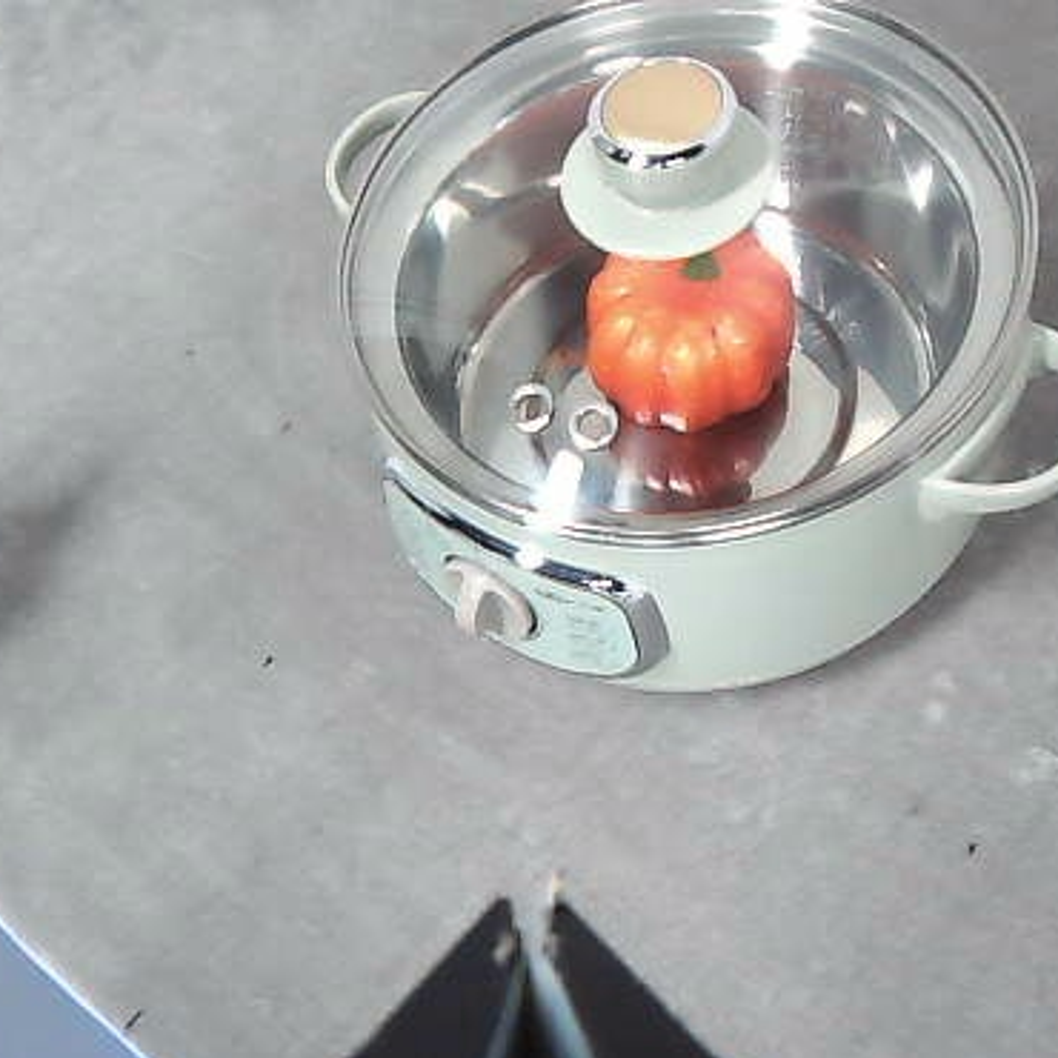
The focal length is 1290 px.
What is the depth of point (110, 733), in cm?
56.3
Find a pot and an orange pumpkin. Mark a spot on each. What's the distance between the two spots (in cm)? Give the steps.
Pot: at (710, 587), depth ≈ 42.5 cm
Orange pumpkin: at (693, 327), depth ≈ 46.7 cm
Gap across the image ≈ 9.7 cm
Depth gap = 46.7 − 42.5 = 4.2 cm
Straight-line distance = √(gap across the image² + depth gap²) = √(9.7² + 4.2²) = 10.6 cm
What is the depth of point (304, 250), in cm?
65.9
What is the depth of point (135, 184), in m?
0.695
